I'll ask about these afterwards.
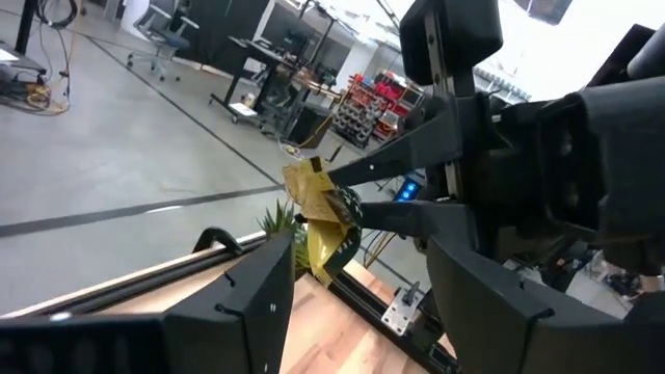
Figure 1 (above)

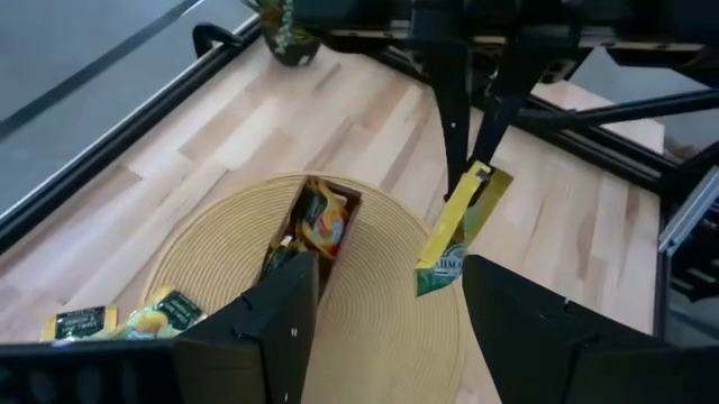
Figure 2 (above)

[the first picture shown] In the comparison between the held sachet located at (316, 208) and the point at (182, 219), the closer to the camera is the held sachet located at (316, 208).
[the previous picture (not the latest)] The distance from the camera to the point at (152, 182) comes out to 2.33 meters.
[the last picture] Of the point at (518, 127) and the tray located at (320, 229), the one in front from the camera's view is the tray located at (320, 229).
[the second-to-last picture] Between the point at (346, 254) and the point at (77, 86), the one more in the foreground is the point at (346, 254).
